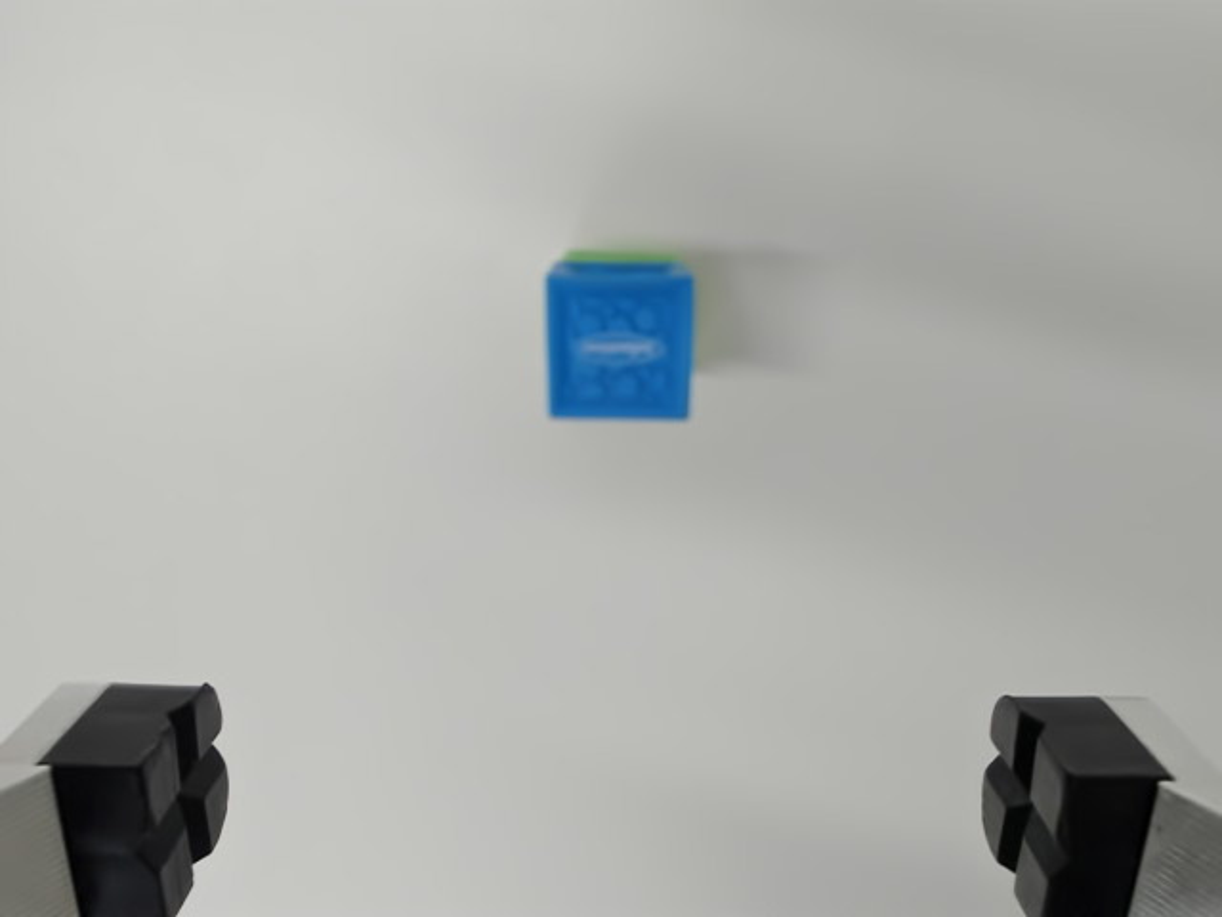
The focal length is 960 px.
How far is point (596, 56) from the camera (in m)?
0.424
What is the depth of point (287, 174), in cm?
43.9
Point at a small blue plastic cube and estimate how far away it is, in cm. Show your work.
Pixel: (621, 323)
Opposite edges: (548, 336), (692, 336)
Apparent span = 692 - 548 = 144 px
Real span ~ 5.2 cm
Depth = focal length * real span / apparent span = 960 * 5.2 / 144 = 34.7 cm
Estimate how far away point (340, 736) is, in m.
0.520
